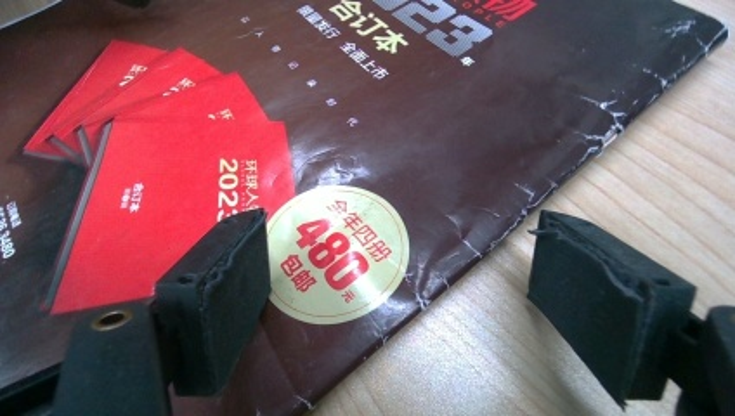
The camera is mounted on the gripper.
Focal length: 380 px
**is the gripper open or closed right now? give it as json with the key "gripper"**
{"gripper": "open"}

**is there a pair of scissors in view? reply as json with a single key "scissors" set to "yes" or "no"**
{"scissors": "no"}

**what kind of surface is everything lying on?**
a light wood-grain tabletop

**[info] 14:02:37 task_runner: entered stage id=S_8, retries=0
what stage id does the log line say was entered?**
the log says the stage id was S_8.

**How far does the point at column 307, row 203 sit from the round yellow sticker near column 337, row 253? (in mm)**
20 mm

